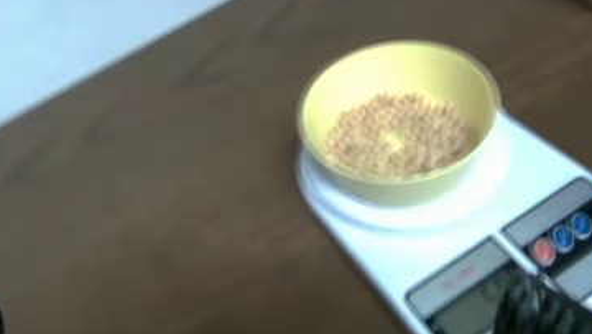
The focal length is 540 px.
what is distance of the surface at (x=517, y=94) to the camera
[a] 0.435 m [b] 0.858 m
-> [a]
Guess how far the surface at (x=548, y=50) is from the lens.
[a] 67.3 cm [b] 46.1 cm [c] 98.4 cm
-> [b]
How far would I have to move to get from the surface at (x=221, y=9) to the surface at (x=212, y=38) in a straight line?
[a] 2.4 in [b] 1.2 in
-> [a]
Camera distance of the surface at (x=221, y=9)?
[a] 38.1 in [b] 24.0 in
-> [b]
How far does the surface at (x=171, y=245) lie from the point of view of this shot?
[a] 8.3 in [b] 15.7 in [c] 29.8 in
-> [b]
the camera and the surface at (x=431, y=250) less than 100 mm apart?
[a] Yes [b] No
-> [b]
